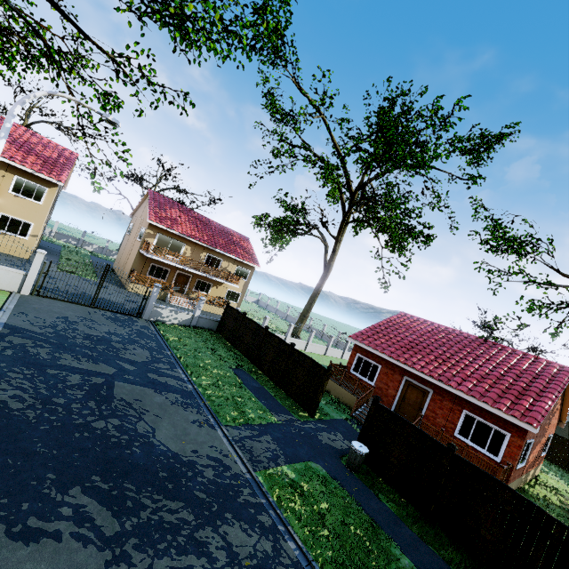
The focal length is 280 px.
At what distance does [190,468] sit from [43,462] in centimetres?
333

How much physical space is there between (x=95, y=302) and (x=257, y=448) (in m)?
14.0

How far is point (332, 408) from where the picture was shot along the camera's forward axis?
52.1ft

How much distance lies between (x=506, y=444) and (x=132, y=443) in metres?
15.6

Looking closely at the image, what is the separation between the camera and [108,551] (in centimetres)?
507

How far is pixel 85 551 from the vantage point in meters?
4.94

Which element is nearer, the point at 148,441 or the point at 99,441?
the point at 99,441

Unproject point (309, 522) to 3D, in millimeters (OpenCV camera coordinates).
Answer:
(668, 6270, 7500)

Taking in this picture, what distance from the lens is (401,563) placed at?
23.8 ft

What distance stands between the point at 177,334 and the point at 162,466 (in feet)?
38.1

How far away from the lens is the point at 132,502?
20.2ft

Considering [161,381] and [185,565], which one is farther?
[161,381]

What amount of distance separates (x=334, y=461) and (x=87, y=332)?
1258cm

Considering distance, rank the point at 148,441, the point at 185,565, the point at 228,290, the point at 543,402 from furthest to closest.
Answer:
the point at 228,290 → the point at 543,402 → the point at 148,441 → the point at 185,565

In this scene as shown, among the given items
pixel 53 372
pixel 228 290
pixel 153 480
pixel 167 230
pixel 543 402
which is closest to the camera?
pixel 153 480

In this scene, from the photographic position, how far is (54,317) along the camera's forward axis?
1387 centimetres

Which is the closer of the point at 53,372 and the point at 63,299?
the point at 53,372

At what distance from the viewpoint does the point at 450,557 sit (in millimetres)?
8102

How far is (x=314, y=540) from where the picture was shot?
699 cm

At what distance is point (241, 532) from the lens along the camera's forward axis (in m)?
6.48

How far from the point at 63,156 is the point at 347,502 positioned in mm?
32136

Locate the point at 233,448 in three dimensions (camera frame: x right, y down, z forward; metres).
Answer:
(-1.69, 5.41, 9.38)

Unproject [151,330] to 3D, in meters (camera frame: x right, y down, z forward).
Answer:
(-8.27, 2.85, 17.70)
